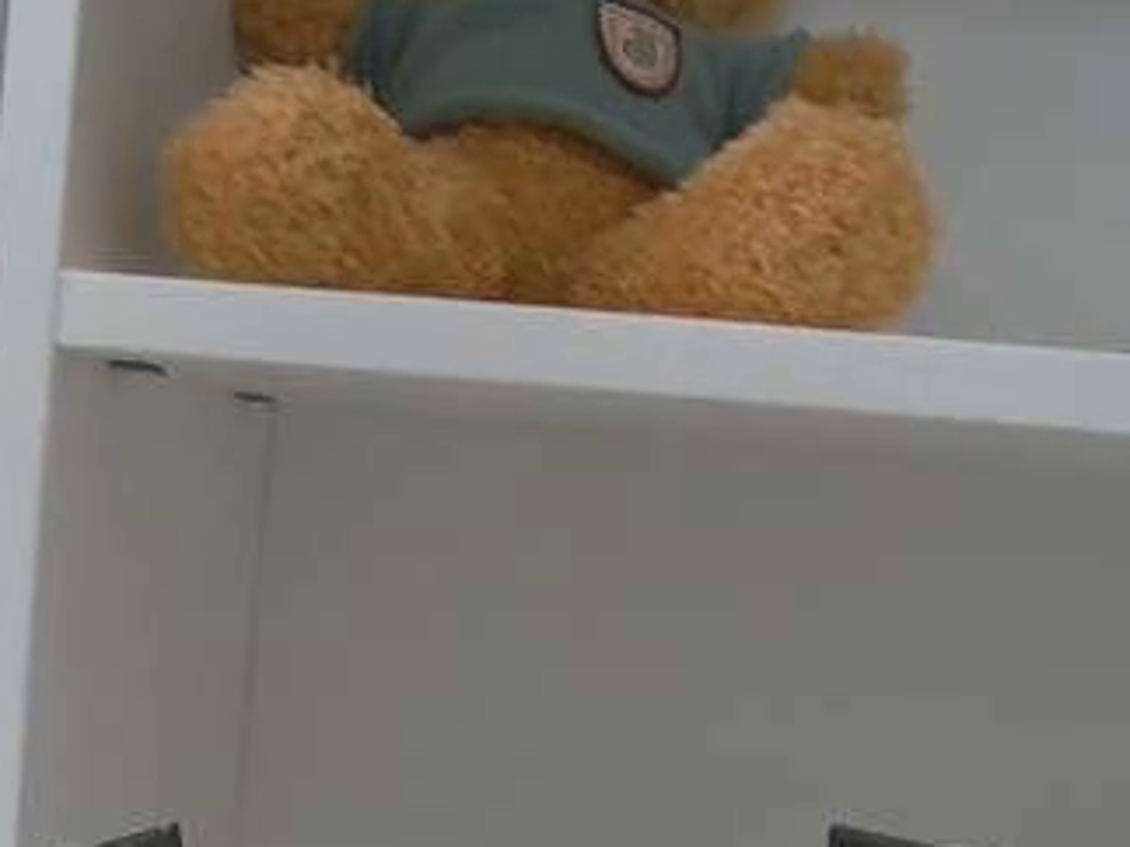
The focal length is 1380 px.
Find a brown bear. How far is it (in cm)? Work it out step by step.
Pixel: (554, 124)
Edges: (236, 18), (903, 70)
Span in the image = √((903 − 236)² + (70 − 18)²) = 669 px
Physical span ≈ 22.3 cm
Depth = focal length × physical span ÷ span in the image = 1380 × 22.3 ÷ 669 = 46.0 cm
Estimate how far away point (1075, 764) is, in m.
0.548
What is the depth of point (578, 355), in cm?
32.1
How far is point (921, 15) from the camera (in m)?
0.540
